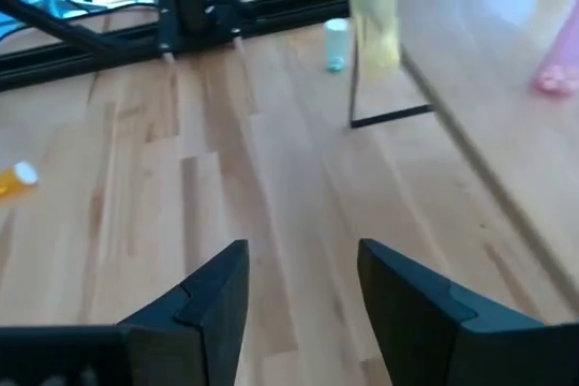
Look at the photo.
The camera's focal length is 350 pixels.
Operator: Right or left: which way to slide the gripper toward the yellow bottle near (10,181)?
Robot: Confirmed: left.
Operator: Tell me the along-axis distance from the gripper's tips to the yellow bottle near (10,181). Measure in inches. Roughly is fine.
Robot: 11in from the fingertips.
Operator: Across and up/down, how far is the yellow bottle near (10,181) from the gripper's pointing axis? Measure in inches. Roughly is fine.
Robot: You'd move 12in left and 3in down.
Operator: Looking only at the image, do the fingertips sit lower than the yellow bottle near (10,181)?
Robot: Yes.
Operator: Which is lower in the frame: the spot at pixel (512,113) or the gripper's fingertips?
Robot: In the frame, the gripper's fingertips appear lower than the spot at pixel (512,113).
